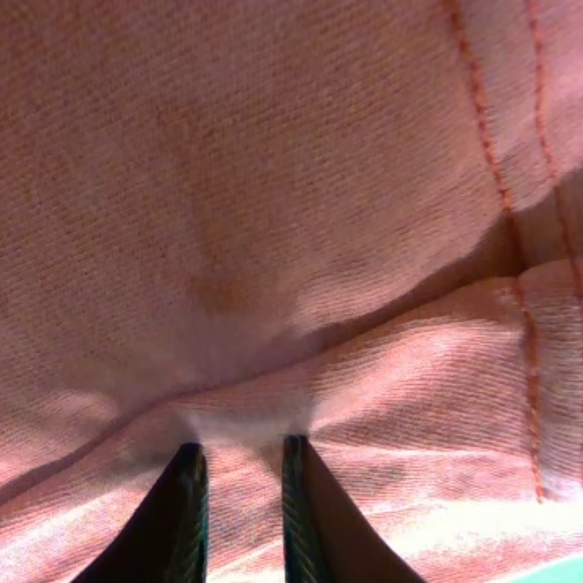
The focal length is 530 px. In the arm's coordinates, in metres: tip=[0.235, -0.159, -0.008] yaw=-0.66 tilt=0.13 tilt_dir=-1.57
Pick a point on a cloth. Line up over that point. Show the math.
Cloth: at (133, 227)
Spot straight below the gripper: (240, 482)
Gap right in the image: about -0.014 m
Gap up in the image: about 0.050 m
Image right, in the arm's axes = (cos(yaw), sin(yaw)) = (cos(-0.66), sin(-0.66)) = (0.790, -0.613)
Image up, in the arm's axes = (-sin(yaw), cos(yaw)) = (0.613, 0.790)
Move = gap right * image right + gap up * image up = -0.014 * (0.790, -0.613) + 0.050 * (0.613, 0.790) = (0.020, 0.048) m
New position = tip + move = (0.235, -0.159) + (0.020, 0.048) = (0.255, -0.111) m
Length of the move = sqrt(0.020^2 + 0.048^2) = 0.052 m
Already lined up (within 0.02 m)? 0.052 >= 0.02, so no
